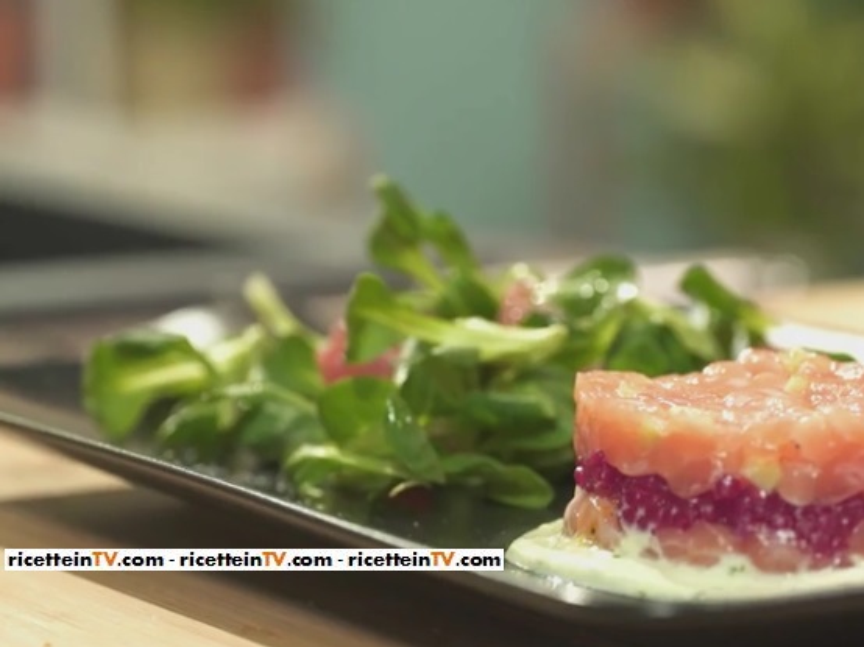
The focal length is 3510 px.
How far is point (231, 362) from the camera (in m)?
0.78
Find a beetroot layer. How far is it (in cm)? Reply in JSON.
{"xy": [758, 505], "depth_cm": 60.6}
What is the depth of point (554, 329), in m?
0.73
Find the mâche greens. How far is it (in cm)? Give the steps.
Pixel: (410, 368)
Opposite edges: (92, 415), (766, 321)
Size in the image = sqrt((766 - 92)^2 + (415 - 321)^2) = 681 px
Real size ≈ 14.3 cm
Depth = focal length * real size / size in the image = 3510 * 14.3 / 681 = 73.7 cm
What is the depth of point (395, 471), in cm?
69.2
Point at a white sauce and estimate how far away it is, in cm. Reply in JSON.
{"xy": [755, 580], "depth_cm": 60.8}
